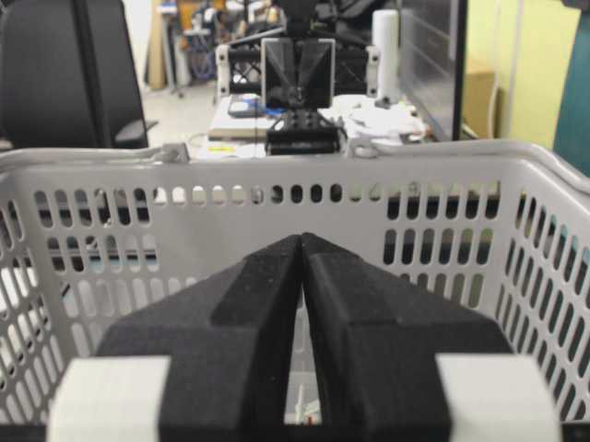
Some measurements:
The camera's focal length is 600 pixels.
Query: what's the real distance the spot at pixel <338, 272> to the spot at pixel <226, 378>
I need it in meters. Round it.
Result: My estimate is 0.04 m.
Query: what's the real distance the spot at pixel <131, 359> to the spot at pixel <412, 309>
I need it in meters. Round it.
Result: My estimate is 0.04 m.
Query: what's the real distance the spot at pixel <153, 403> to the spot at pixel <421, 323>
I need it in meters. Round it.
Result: My estimate is 0.04 m.
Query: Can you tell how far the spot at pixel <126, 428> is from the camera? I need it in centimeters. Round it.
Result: I'd say 7 cm.
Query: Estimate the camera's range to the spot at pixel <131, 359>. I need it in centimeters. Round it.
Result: Somewhere near 8 cm.
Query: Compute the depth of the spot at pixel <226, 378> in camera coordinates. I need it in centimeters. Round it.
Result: 8 cm.
